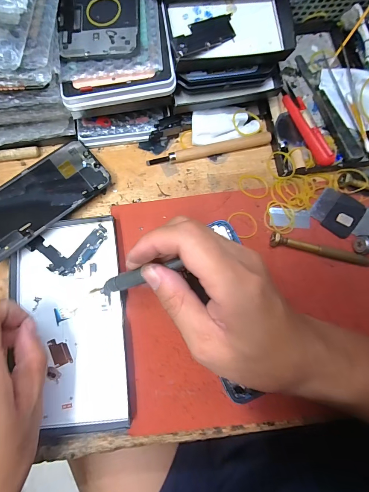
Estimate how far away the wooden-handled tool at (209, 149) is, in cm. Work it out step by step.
Edge pixels: (146, 164), (272, 137)
True span across the view ~ 13.3 cm
Span in the image = sqrt((272 - 146)**2 + (164 - 137)**2) = 129 px
Focal length ~ 280 px
Depth = focal length * true span / span in the image = 280 * 13.3 / 129 = 28.9 cm
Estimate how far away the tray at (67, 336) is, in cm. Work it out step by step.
Edge pixels: (60, 221), (87, 432)
True span across the view ~ 19.6 cm
Span in the image = sqrt((87 - 60)**2 + (432 - 221)**2) = 213 px
Depth = focal length * true span / span in the image = 280 * 19.6 / 213 = 25.8 cm
